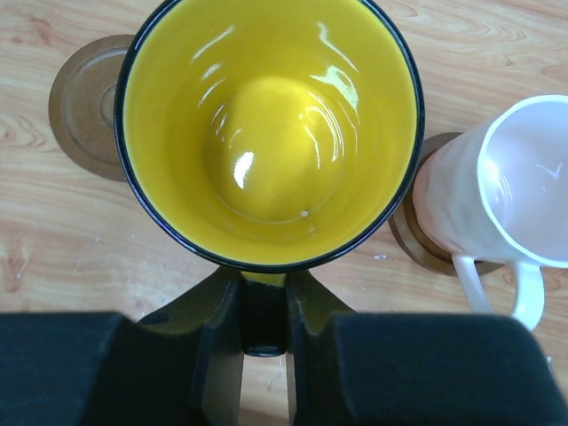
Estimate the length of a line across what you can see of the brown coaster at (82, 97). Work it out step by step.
Real span ≈ 9.5 cm
Opposite edges: (85, 167), (92, 42)
Span in the image = √((92 - 85)² + (167 - 42)²) = 125 px
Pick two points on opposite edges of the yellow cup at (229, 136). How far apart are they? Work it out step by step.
Real span ≈ 9.1 cm
Opposite edges: (116, 136), (422, 136)
Span in the image = 422 - 116 = 306 px
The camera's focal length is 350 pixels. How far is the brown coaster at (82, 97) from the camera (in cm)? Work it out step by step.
Distance = focal length · real span / span in the image = 350 · 9.5 / 125 = 26.6 cm
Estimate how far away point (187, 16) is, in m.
0.105
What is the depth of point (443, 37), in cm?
28.2
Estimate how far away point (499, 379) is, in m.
0.030
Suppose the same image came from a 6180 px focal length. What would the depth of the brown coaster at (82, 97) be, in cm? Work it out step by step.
Distance = focal length · real span / span in the image = 6180 · 9.5 / 125 = 469.7 cm
